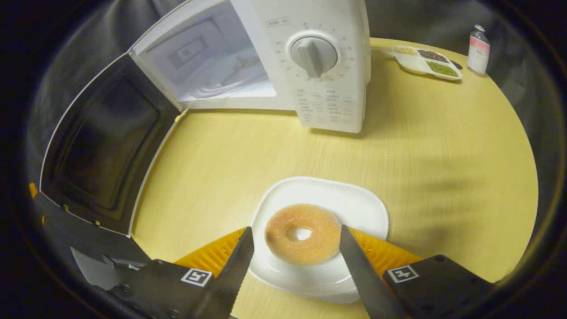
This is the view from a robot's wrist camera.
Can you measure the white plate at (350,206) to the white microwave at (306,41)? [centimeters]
The Euclidean distance from the white plate at (350,206) to the white microwave at (306,41) measures 19cm.

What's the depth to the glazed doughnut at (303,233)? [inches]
The glazed doughnut at (303,233) sits 6in from the camera.

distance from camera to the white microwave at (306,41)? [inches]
The white microwave at (306,41) appears at a camera distance of 5in.

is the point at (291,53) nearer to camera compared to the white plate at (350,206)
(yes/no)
Yes.

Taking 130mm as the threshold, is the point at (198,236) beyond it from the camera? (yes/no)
Yes.

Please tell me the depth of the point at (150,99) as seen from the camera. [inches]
From where the picture was taken, the point at (150,99) is about 12in away.

